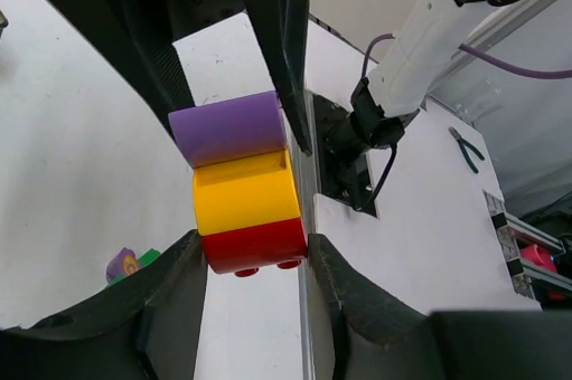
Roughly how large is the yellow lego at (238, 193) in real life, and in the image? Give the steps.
True size: about 3.0 cm
Edges: (195, 202), (294, 183)
Size in the image = sqrt((294 - 195)^2 + (202 - 183)^2) = 101 px
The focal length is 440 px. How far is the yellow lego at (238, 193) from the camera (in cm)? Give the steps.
Distance from the camera = focal length * true size / size in the image = 440 * 3.0 / 101 = 13.1 cm
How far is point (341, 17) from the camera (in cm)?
84.8
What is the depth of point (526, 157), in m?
2.249
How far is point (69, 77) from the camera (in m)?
0.463
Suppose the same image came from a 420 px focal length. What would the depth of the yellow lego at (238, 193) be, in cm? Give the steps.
Distance from the camera = focal length * true size / size in the image = 420 * 3.0 / 101 = 12.5 cm
